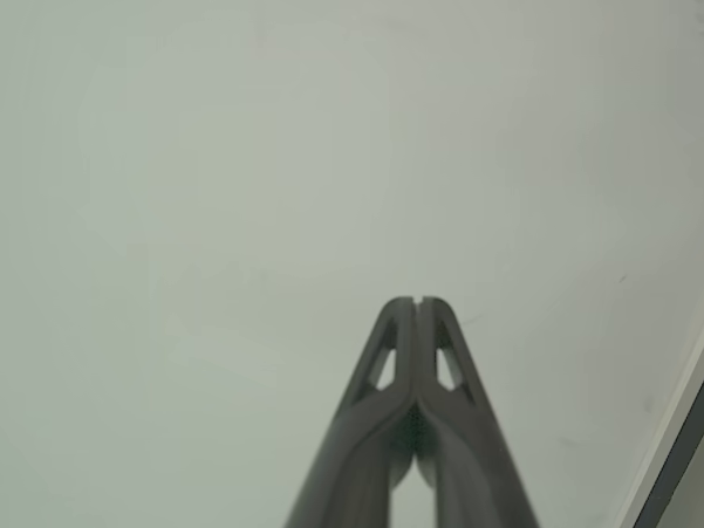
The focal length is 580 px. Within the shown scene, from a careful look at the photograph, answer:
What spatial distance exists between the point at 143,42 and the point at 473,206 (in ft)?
1.132

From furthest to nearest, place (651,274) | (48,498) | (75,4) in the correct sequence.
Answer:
(48,498), (651,274), (75,4)

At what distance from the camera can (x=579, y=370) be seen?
70.9 cm

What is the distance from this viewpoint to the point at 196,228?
0.630m

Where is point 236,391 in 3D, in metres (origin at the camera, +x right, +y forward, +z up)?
(-0.145, 0.745, -0.161)

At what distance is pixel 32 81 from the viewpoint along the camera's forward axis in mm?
558

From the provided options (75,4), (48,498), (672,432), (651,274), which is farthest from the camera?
(48,498)

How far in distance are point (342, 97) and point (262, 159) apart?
0.102 metres

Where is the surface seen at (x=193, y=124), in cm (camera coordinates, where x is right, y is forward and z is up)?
(-14.9, 57.2, 13.2)

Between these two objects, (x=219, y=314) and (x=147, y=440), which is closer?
(x=219, y=314)

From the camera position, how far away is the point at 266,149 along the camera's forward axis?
0.582m

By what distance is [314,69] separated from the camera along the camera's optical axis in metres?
0.539

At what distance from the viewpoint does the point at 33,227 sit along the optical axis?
2.083ft

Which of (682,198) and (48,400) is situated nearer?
(682,198)

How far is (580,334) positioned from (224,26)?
0.514m

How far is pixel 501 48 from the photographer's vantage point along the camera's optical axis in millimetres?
519

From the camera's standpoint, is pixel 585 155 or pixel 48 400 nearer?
pixel 585 155

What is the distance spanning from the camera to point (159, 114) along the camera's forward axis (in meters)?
0.569

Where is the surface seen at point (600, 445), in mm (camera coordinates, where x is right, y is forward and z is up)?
(352, 777, -260)

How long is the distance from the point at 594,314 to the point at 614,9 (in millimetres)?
341

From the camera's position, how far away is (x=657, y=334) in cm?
67.5

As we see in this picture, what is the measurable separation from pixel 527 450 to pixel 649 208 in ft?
1.263

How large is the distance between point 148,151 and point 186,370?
278mm
